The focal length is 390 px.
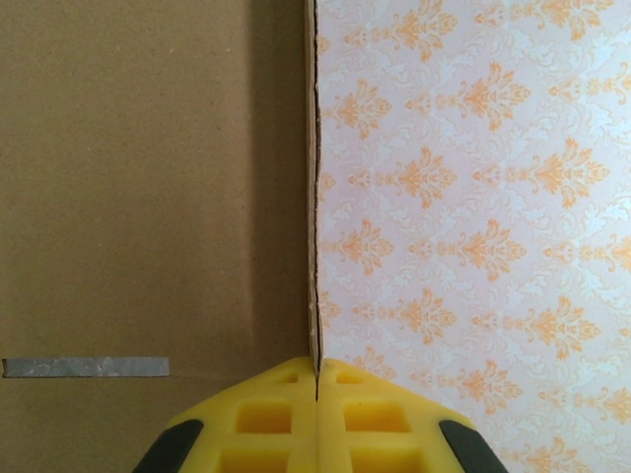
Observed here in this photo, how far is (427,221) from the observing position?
388mm

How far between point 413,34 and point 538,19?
0.349ft

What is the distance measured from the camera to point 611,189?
1.083ft

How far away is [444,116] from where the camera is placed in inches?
14.52

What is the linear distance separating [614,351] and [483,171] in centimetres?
20.1

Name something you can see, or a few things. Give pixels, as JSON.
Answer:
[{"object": "upright cardboard panel", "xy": [149, 197]}]

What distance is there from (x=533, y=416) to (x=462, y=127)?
29.2 cm

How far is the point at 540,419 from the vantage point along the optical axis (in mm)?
376

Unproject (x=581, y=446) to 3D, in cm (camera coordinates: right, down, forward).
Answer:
(25.1, 20.5, 36.7)

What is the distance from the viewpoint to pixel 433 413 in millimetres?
66

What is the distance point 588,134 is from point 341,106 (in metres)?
0.226

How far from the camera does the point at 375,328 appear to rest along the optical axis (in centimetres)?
42.3

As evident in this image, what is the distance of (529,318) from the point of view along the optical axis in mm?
368

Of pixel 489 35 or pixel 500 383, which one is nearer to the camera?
pixel 489 35

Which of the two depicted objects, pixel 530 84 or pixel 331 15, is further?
pixel 331 15

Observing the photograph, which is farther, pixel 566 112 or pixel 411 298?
pixel 411 298

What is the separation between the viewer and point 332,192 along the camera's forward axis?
0.418m

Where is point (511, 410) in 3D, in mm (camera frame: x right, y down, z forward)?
(193, 179, 385)
